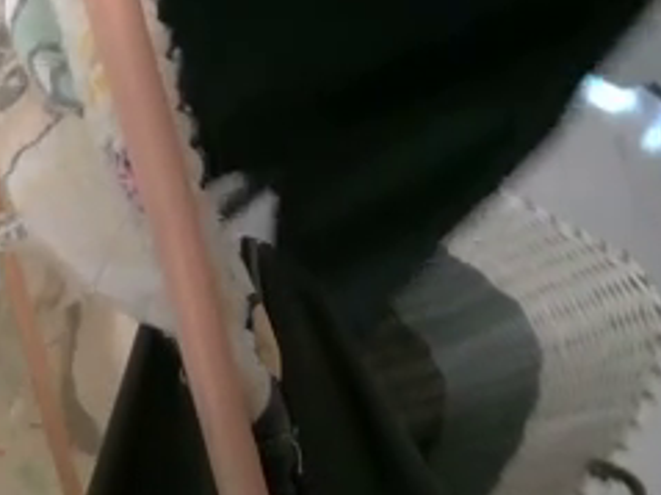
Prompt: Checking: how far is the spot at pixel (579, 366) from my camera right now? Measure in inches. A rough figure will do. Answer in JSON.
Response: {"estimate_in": 41}

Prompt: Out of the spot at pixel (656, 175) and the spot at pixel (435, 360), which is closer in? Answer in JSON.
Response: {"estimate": "spot at pixel (435, 360)"}

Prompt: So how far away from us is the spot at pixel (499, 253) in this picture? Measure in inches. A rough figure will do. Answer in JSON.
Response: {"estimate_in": 40}

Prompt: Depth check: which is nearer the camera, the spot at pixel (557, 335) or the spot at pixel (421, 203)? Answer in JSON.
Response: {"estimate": "spot at pixel (421, 203)"}

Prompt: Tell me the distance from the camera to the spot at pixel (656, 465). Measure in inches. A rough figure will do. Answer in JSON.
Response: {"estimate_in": 60}

